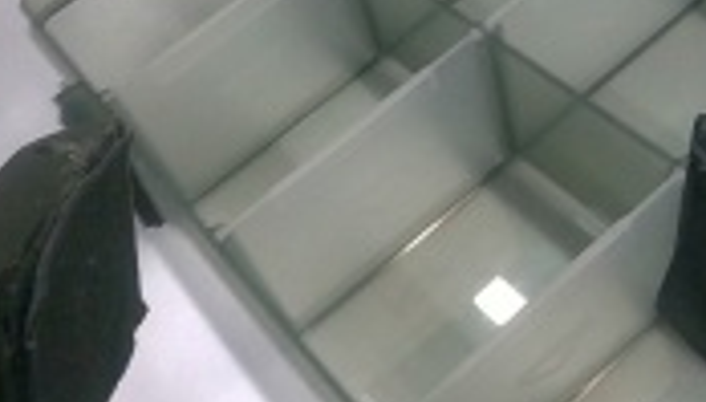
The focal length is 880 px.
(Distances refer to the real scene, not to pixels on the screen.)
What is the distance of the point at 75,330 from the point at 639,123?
146 mm

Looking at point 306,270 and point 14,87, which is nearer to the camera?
point 306,270

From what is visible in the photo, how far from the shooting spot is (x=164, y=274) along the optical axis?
0.679ft

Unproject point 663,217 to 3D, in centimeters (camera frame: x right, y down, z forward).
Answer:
(5.0, 0.3, 14.2)

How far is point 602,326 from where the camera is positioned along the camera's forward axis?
0.152m

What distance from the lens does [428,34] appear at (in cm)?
19.1

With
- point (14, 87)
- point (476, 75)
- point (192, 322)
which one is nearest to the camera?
point (476, 75)

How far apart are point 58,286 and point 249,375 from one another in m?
0.112

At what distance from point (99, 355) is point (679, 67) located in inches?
6.11

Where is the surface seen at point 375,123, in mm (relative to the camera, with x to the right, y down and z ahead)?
(4, -14, 161)

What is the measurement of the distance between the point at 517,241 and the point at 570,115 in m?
0.036

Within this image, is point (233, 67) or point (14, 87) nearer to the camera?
point (233, 67)

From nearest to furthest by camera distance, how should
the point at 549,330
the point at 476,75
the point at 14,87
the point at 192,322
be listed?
the point at 549,330 → the point at 476,75 → the point at 192,322 → the point at 14,87

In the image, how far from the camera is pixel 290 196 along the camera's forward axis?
15.9 centimetres

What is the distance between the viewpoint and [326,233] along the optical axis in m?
0.172

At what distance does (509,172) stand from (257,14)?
0.065 metres

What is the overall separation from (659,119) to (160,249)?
0.388ft

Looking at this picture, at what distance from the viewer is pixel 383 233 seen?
0.603 feet

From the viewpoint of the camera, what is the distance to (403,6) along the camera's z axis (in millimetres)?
189

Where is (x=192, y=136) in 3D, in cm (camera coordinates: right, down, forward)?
(-3.7, -1.5, 20.2)

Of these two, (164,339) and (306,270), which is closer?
(306,270)

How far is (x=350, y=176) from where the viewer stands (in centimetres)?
16.6

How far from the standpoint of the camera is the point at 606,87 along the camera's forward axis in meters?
0.200
